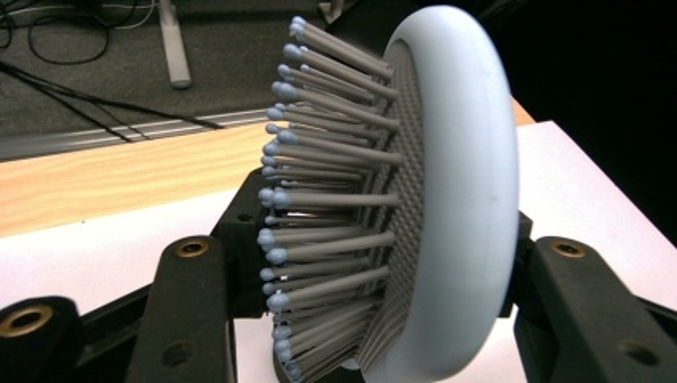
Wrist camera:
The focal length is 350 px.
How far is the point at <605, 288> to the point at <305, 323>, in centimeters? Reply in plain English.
The point at <605, 288> and the point at <305, 323> sit about 6.2 cm from each other.
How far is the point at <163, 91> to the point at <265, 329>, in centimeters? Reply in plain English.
The point at <163, 91> and the point at <265, 329> sit about 119.4 cm from each other.
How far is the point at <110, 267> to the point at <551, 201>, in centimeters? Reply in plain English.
The point at <110, 267> and the point at <551, 201> sit about 46.6 cm from each other.
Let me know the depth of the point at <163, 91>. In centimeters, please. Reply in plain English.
Measured from the camera, the point at <163, 91> is 122.2 cm away.
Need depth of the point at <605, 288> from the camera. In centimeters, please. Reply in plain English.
The camera depth at the point at <605, 288> is 6.4 cm.
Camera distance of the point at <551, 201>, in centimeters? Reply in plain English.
The z-distance from the camera to the point at <551, 201> is 41.6 cm.
